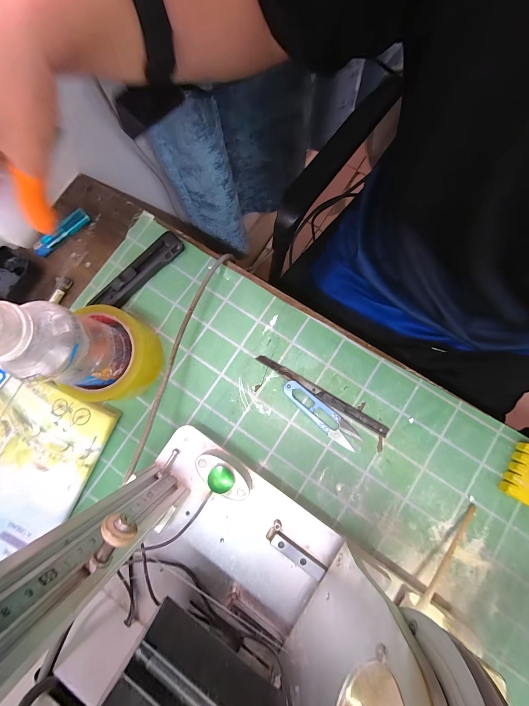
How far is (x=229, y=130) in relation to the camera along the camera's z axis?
0.505 metres

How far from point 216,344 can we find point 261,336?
0.177 feet

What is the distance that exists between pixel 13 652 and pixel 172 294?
292 mm

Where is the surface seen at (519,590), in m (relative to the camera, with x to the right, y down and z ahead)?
(0.260, 0.242, 0.267)

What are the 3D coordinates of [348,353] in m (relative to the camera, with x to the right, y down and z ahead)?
(0.098, 0.001, 0.306)

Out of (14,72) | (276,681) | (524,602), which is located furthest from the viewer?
(524,602)

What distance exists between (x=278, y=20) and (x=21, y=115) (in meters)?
0.237

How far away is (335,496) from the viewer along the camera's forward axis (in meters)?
0.284

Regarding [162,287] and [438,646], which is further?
[162,287]

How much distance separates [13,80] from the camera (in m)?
0.172

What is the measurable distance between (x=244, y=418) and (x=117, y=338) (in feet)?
0.510

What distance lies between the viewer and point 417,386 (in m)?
0.297

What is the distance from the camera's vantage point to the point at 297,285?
1.773 ft

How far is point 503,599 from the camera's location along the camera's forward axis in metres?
0.266

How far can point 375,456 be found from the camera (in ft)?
0.943

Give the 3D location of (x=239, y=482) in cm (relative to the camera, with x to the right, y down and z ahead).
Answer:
(-2.4, 12.2, 24.6)

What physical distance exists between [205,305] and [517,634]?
475 millimetres

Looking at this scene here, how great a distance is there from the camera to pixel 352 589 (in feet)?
0.657

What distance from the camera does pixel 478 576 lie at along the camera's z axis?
265 millimetres

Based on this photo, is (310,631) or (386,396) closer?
(310,631)

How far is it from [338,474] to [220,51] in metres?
0.436

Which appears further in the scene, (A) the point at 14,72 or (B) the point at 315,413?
(B) the point at 315,413

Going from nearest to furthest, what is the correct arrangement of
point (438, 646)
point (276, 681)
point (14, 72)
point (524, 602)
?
point (438, 646) < point (14, 72) < point (276, 681) < point (524, 602)
